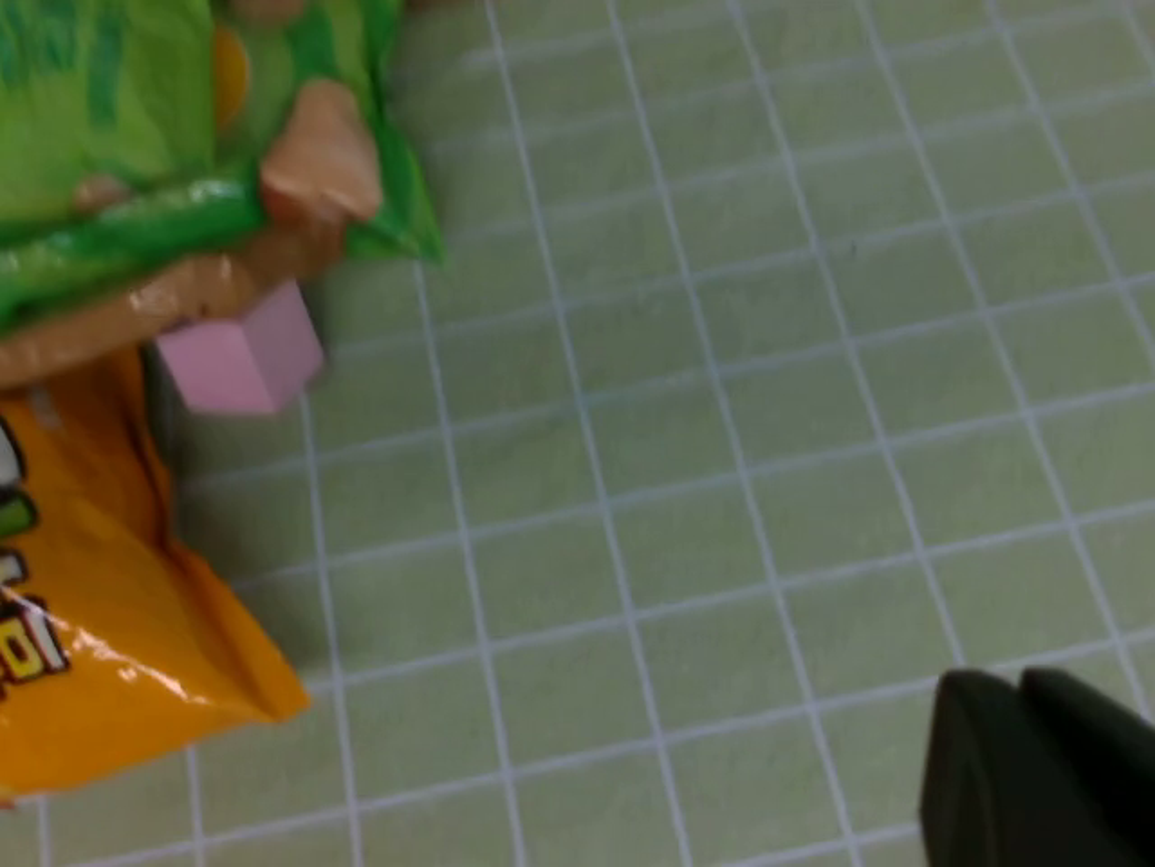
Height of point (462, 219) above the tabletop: 0.0 cm
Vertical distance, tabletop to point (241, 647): 3.1 cm
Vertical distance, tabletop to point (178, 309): 7.3 cm
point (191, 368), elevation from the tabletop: 3.2 cm
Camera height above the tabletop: 35.5 cm
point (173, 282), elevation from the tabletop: 7.7 cm
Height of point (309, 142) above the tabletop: 5.4 cm
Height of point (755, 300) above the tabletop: 0.0 cm
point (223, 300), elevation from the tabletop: 7.3 cm
